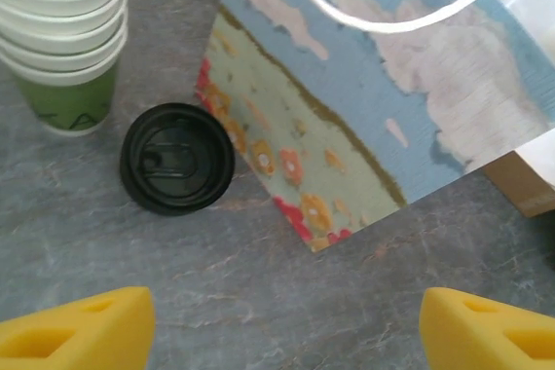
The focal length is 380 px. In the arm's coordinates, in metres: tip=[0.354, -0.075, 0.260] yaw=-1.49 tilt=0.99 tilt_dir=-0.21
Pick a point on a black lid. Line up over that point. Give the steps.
Black lid: at (176, 160)
Where the gripper would land: (162, 344)
Error right in the picture: about -0.012 m, after correcting for the viewing angle (in raw pixels, the point is right of the landing spot)
Error up in the picture: about 0.137 m
Picture right, in the arm's axes = (cos(yaw), sin(yaw)) = (cos(-1.49), sin(-1.49)) = (0.081, -0.997)
Picture up, in the arm's axes = (-sin(yaw), cos(yaw)) = (0.997, 0.081)
Move = error right * picture right + error up * picture up = -0.012 * (0.081, -0.997) + 0.137 * (0.997, 0.081) = (0.136, 0.023) m
Goal = tip + move = (0.354, -0.075) + (0.136, 0.023) = (0.490, -0.052) m
Distance to move = sqrt(0.136^2 + 0.023^2) = 0.138 m
Lined up already (within 0.02 m)? 0.138 >= 0.02, so no
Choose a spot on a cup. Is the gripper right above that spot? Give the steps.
Cup: at (70, 101)
Where the gripper would land: (162, 344)
Error right in the picture: about -0.096 m
Error up in the picture: about 0.159 m
Picture right, in the arm's axes = (cos(yaw), sin(yaw)) = (cos(-1.49), sin(-1.49)) = (0.081, -0.997)
Picture up, in the arm's axes = (-sin(yaw), cos(yaw)) = (0.997, 0.081)
Move = error right * picture right + error up * picture up = -0.096 * (0.081, -0.997) + 0.159 * (0.997, 0.081) = (0.151, 0.109) m
Goal = tip + move = (0.354, -0.075) + (0.151, 0.109) = (0.505, 0.034) m
Distance to move = sqrt(0.151^2 + 0.109^2) = 0.186 m
Lined up (within 0.02 m)? 0.186 >= 0.02, so no
